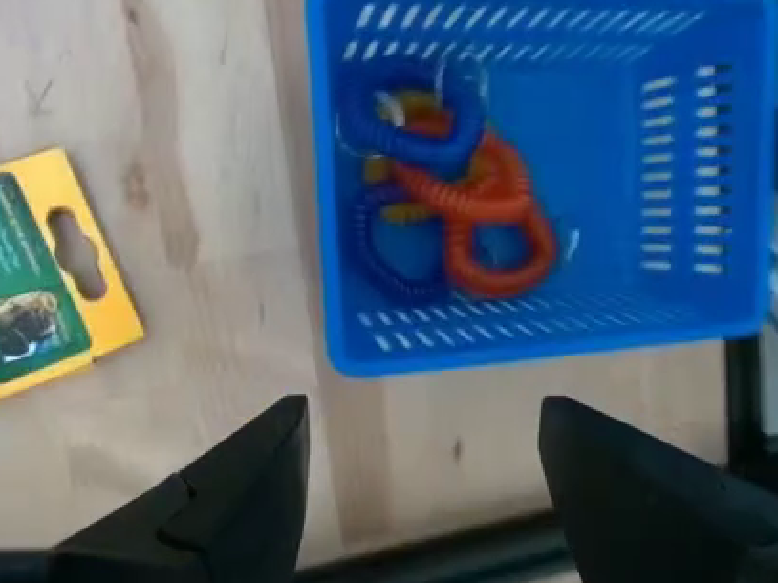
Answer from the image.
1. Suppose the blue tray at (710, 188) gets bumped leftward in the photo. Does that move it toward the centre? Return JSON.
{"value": "yes"}
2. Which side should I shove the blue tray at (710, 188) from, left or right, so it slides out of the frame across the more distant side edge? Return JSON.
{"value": "right"}
